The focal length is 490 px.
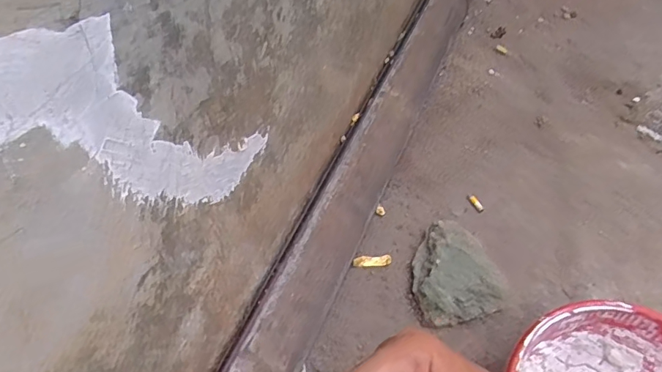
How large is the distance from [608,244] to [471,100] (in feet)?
1.06

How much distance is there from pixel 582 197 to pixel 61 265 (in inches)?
27.99

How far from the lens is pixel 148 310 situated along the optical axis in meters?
0.36

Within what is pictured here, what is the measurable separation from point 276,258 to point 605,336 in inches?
15.90

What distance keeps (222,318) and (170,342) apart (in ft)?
0.36

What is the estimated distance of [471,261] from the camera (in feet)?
2.10

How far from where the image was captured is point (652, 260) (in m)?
0.68

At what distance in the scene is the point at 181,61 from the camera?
288mm

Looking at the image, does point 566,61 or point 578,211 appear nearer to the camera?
point 578,211

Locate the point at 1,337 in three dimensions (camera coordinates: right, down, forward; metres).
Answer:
(-0.158, 0.073, 0.235)

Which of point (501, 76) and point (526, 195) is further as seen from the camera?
point (501, 76)

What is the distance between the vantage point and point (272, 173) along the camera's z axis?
502 millimetres

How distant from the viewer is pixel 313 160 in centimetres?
63.2

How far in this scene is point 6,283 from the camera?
0.733 ft

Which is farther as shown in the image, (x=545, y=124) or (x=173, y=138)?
(x=545, y=124)

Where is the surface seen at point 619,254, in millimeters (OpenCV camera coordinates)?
(408, 97, 690)

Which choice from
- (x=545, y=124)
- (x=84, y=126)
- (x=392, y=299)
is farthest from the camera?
(x=545, y=124)

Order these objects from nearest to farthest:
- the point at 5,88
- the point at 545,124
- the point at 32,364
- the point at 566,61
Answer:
the point at 5,88 → the point at 32,364 → the point at 545,124 → the point at 566,61

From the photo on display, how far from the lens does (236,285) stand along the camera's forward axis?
1.706ft

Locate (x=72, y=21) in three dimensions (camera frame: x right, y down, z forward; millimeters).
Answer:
(-110, -70, 207)

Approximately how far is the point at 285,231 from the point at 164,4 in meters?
0.39

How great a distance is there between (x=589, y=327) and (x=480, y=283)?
13.2cm

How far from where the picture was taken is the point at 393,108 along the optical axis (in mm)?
739
